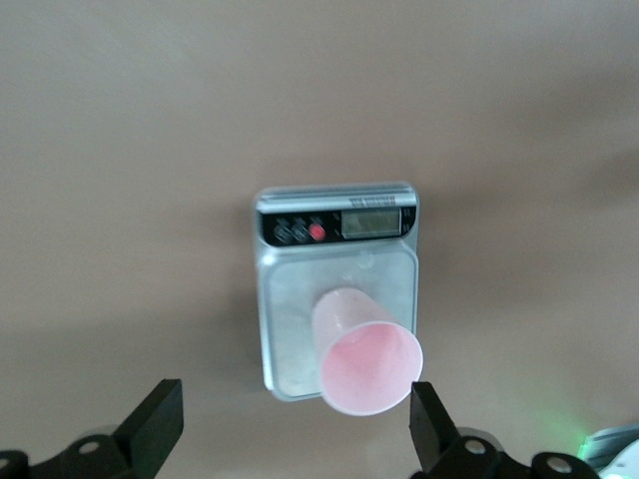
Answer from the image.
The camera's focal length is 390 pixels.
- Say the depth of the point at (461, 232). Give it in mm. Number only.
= 388
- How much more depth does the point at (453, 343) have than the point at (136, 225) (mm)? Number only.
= 115
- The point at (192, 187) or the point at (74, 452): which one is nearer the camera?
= point at (74, 452)
